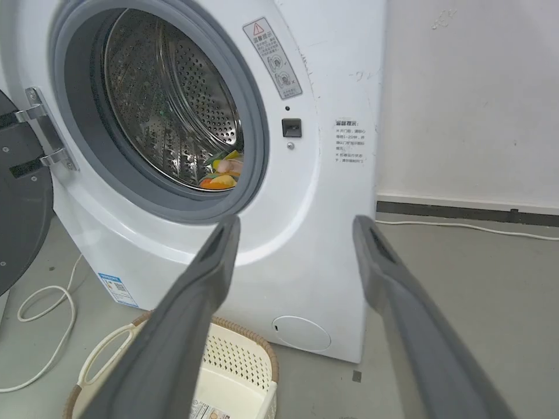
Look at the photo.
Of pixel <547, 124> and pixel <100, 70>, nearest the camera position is pixel <100, 70>.
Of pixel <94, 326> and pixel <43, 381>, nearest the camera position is pixel <43, 381>.
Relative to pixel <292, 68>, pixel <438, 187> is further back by 53.8 centimetres.
